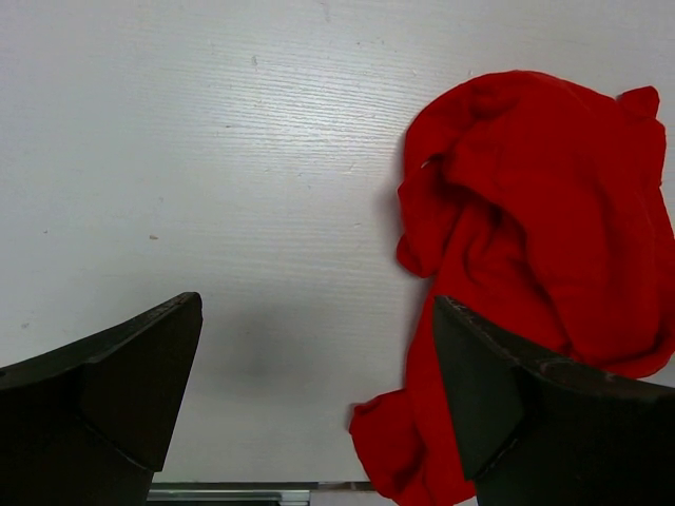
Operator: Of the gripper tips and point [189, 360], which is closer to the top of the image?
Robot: The gripper tips are nearer the top of the image than point [189, 360].
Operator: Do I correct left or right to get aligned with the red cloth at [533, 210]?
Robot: Right, judging by the image.
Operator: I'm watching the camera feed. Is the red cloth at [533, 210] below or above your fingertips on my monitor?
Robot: The red cloth at [533, 210] appears above the fingertips in the photo.
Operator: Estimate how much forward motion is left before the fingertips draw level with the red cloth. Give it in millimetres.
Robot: Estimated 111 mm.
